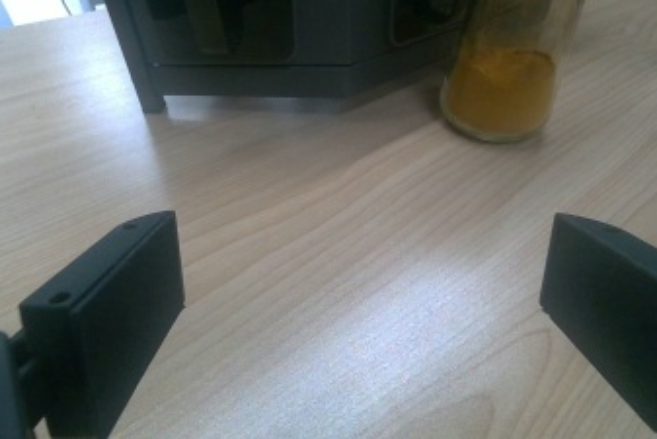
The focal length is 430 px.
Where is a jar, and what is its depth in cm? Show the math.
Position in the image: (502, 80)
Edges: (465, 33), (558, 62)
Size in pixels = √((558 - 465)² + (62 - 33)²) = 97 px
True size ≈ 4.8 cm
Depth = focal length × true size / size in pixels = 430 × 4.8 / 97 = 21.3 cm
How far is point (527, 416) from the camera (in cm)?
12.7
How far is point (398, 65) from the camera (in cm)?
26.0
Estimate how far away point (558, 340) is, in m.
0.146
